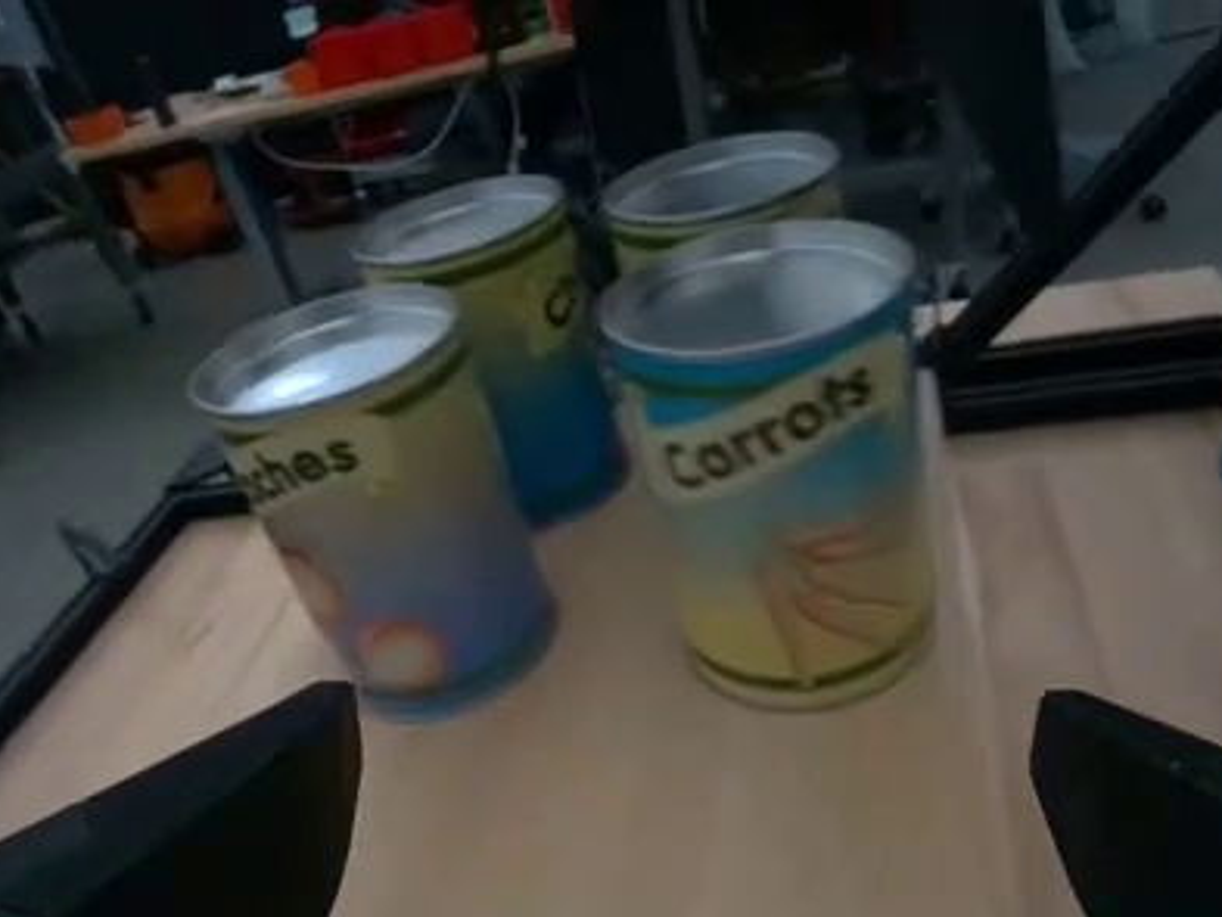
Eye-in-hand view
real length of the can at (x=757, y=327) in centimeters? Answer in JSON.

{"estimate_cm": 11.7}

Width across the can at (x=757, y=327), please. Report lengths in centimeters. Answer in JSON.

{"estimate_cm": 6.2}

